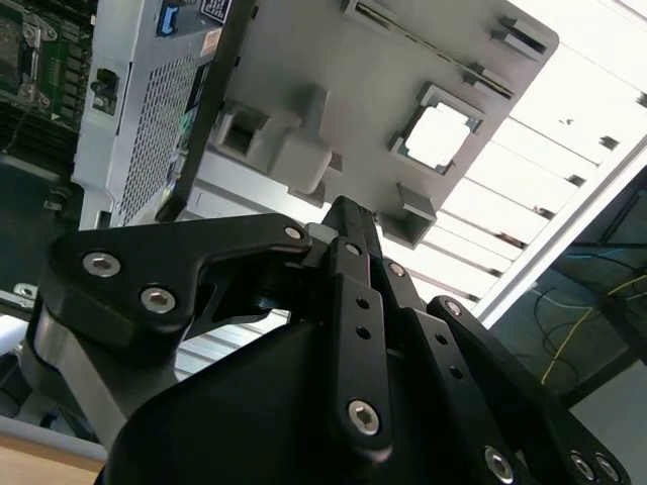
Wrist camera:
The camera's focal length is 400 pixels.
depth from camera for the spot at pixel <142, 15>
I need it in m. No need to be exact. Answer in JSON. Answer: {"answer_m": 0.16}
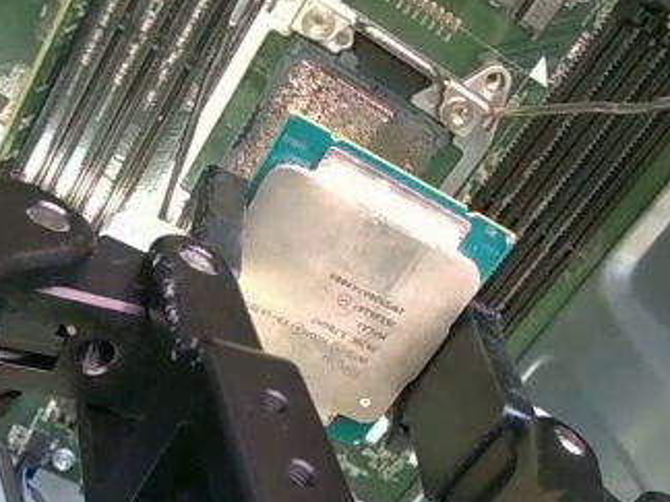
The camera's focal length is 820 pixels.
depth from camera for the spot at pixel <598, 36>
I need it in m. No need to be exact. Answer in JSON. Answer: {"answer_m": 0.24}
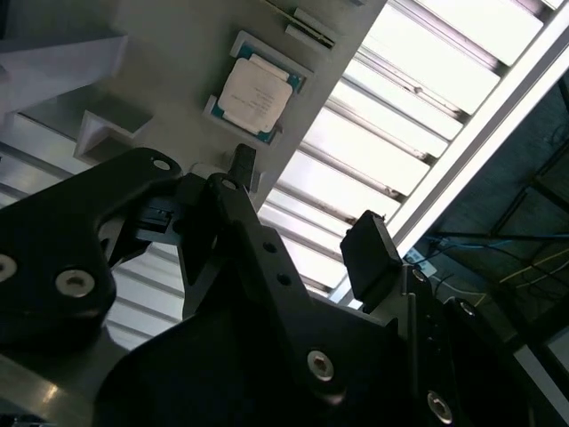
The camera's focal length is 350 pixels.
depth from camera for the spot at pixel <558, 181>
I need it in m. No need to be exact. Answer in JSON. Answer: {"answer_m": 1.17}
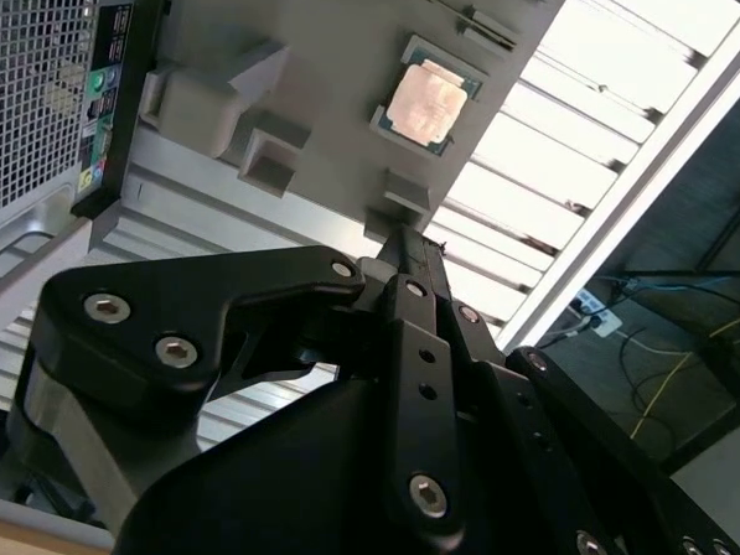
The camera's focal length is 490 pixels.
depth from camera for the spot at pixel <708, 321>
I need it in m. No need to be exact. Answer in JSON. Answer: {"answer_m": 1.39}
